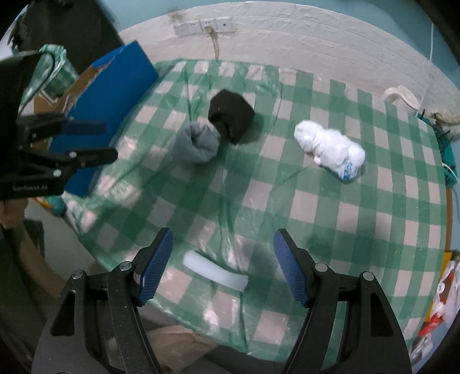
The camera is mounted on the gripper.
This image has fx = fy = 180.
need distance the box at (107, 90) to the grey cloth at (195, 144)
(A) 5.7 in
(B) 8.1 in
B

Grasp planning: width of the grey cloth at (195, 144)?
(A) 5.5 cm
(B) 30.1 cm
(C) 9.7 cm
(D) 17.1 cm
A

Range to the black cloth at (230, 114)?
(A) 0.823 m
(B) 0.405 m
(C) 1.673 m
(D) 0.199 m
D

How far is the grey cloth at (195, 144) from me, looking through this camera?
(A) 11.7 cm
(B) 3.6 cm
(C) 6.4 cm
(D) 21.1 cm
D

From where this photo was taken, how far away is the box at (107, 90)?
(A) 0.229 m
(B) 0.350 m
A

